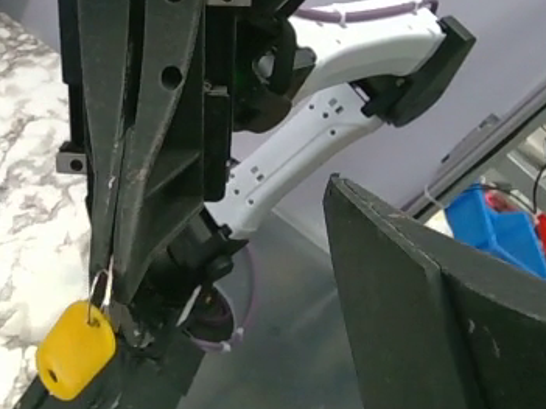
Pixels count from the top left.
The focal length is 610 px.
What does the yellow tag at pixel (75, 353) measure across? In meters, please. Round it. 0.02 meters
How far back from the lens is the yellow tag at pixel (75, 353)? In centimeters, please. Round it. 20 centimeters
